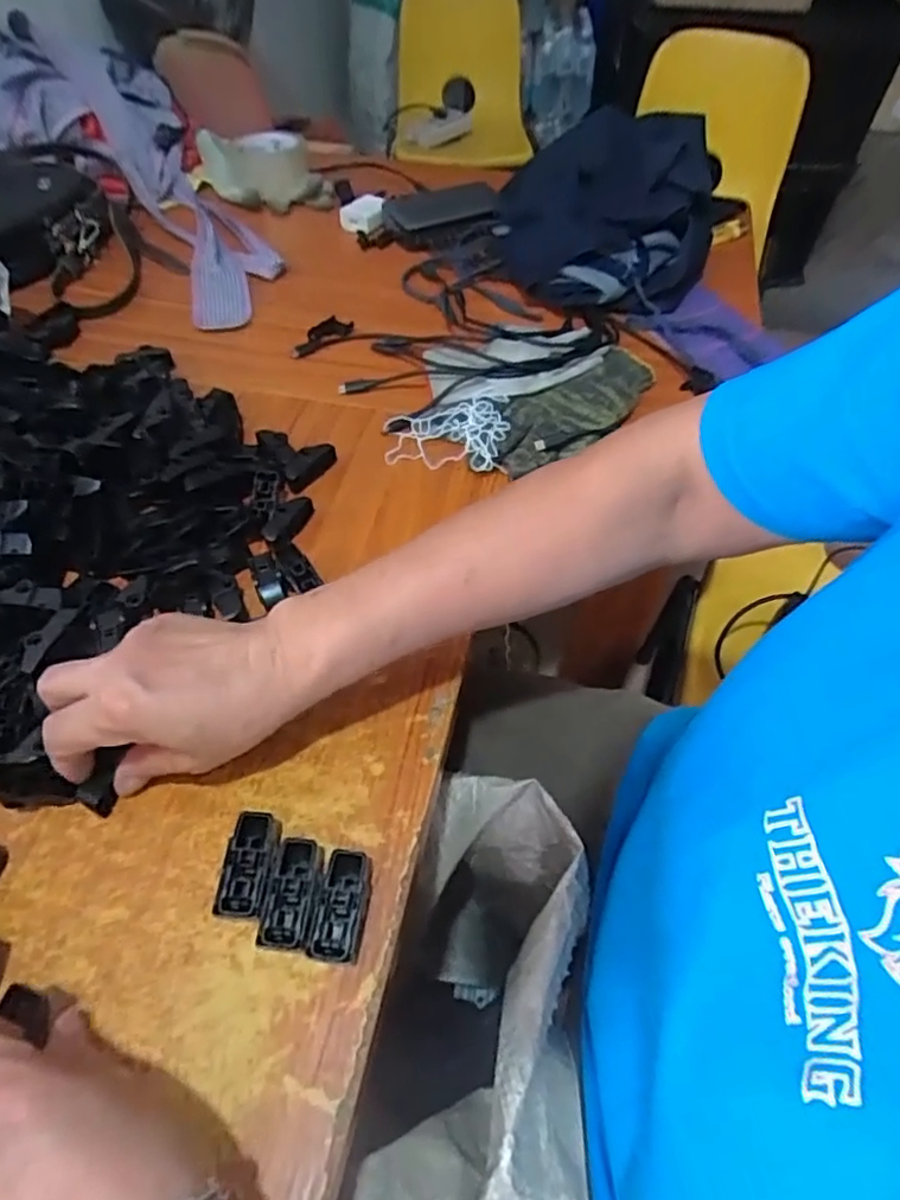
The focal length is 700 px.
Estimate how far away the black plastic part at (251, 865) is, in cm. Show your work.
Edge pixels: (263, 812), (234, 919)
True size ~ 5.6 cm
Size in the image = sqrt((263 - 234)**2 + (919 - 812)**2) = 111 px
Distance from the camera = focal length * true size / size in the image = 700 * 5.6 / 111 = 35.3 cm
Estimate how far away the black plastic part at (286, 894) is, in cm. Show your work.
Edge pixels: (306, 838), (277, 950)
True size ~ 5.7 cm
Size in the image = sqrt((306 - 277)**2 + (950 - 838)**2) = 116 px
Distance from the camera = focal length * true size / size in the image = 700 * 5.7 / 116 = 34.4 cm
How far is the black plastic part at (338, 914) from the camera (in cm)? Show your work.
Edge pixels: (353, 850), (327, 963)
True size ~ 5.7 cm
Size in the image = sqrt((353 - 327)**2 + (963 - 850)**2) = 116 px
Distance from the camera = focal length * true size / size in the image = 700 * 5.7 / 116 = 34.4 cm
